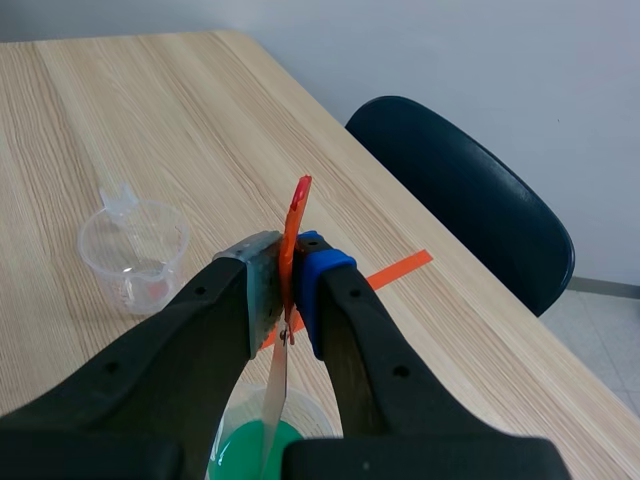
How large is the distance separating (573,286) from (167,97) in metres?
1.623

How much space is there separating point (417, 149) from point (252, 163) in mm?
268

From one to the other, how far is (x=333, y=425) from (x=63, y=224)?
0.371 m

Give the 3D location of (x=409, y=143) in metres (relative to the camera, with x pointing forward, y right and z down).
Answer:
(0.648, 0.138, -0.157)

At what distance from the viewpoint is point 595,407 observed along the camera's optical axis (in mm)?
441

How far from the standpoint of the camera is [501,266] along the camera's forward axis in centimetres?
56.0

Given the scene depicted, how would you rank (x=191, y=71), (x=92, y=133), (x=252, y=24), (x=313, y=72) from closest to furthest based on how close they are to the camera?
(x=92, y=133)
(x=191, y=71)
(x=252, y=24)
(x=313, y=72)

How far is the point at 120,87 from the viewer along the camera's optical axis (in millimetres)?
629

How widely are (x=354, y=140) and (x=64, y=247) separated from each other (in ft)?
1.493

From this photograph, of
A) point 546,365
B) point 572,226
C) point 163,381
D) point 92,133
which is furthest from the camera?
point 572,226

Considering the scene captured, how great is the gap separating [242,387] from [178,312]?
324 millimetres

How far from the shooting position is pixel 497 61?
2.906ft

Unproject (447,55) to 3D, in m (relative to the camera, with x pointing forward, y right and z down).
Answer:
(0.878, 0.275, -0.413)

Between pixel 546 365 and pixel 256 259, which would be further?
pixel 546 365

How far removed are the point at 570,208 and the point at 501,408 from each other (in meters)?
1.051

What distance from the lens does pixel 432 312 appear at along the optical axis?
477 millimetres

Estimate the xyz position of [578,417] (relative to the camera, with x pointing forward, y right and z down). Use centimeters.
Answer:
(42.8, 28.0, 19.9)

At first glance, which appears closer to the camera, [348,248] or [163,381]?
[163,381]

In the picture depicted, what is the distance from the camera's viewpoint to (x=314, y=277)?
0.103 meters

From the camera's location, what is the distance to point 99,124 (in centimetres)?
56.4

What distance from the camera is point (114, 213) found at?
0.372m

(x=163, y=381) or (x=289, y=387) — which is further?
(x=289, y=387)

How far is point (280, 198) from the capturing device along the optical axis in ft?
1.795
